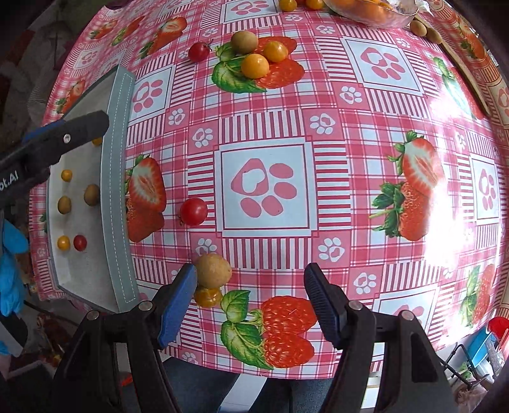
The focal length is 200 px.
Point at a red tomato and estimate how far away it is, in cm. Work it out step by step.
Pixel: (193, 211)
Edges: (193, 198), (193, 227)
Span in pixels = 227 - 198 = 29 px
Physical span ~ 2.2 cm
Distance = focal length * physical span / span in pixels = 200 * 2.2 / 29 = 15.2 cm
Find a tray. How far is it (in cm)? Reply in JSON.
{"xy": [116, 190], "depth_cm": 16.2}
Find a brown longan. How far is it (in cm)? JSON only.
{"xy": [213, 270], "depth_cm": 13.1}
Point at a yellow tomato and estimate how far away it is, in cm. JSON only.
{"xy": [207, 295], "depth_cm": 13.7}
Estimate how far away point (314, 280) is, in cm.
9.4
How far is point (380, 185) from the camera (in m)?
0.121
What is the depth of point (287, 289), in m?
0.141
